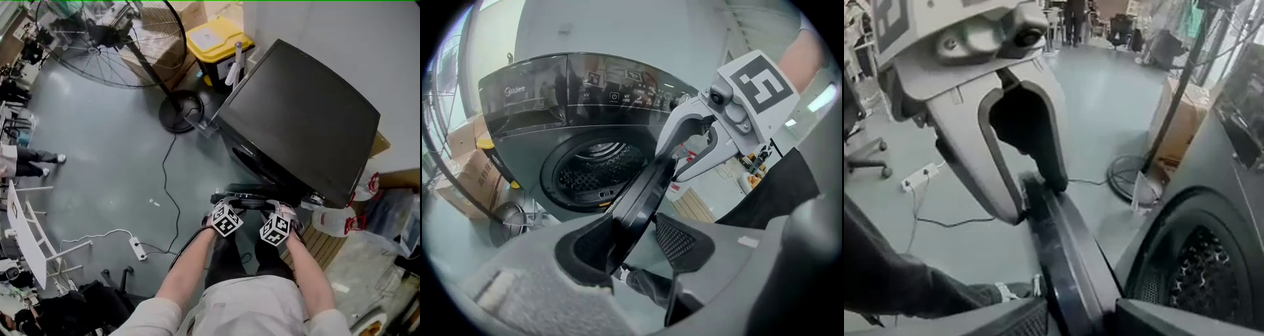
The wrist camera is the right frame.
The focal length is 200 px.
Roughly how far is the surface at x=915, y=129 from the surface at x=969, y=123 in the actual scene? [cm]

175.5 cm

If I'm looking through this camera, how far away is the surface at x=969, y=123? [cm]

11.5 cm

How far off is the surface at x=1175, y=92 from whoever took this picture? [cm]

75.4 cm

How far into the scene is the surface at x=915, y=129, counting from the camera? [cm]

147.9 cm

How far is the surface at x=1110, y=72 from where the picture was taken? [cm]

266.5 cm

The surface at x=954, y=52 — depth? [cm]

9.6 cm

